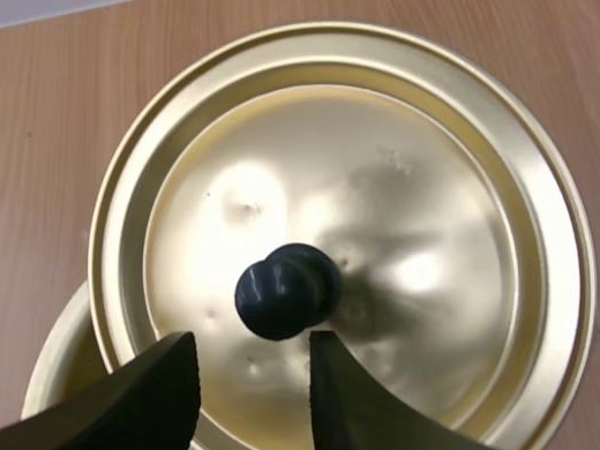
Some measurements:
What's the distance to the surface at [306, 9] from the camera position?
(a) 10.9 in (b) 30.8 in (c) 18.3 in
a
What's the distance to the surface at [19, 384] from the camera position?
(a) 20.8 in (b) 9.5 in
b
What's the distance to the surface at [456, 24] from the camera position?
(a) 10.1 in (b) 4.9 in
a
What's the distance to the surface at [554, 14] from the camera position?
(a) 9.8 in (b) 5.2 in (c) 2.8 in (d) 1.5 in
a
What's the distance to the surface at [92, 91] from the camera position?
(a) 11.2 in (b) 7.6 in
a
